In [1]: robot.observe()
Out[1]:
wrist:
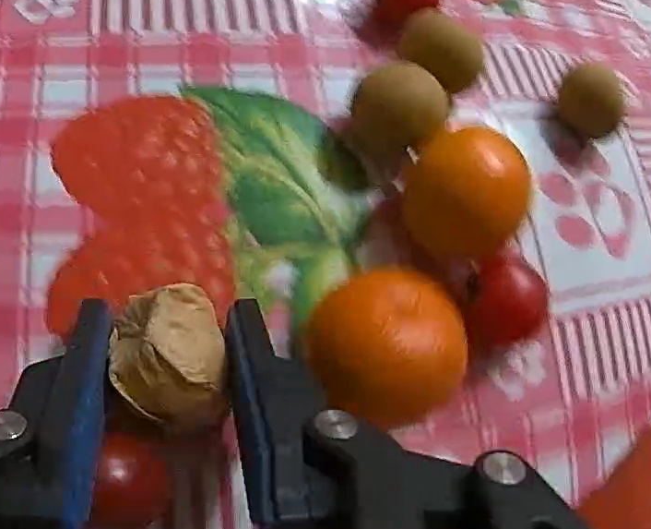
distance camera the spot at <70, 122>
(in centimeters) 13.3 cm.
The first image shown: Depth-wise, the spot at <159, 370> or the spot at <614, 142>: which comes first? The spot at <159, 370>.
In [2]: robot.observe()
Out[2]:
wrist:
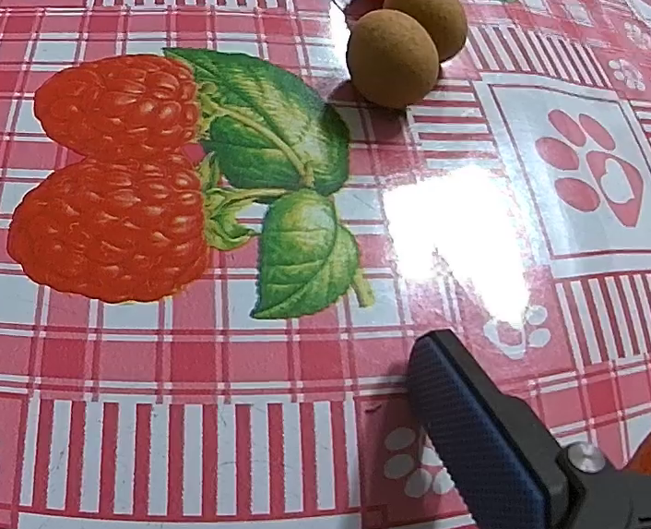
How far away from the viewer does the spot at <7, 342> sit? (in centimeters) 10.3 cm.
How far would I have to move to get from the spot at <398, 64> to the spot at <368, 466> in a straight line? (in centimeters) 9.6 cm.
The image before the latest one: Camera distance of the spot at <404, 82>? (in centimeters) 14.0 cm.
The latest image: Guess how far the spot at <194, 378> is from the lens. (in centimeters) 11.1 cm.
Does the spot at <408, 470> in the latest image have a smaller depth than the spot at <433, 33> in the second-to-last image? Yes.
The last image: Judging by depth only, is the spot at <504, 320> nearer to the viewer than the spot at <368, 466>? No.
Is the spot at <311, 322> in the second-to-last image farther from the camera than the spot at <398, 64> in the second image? No.
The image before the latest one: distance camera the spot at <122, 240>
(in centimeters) 12.8 cm.
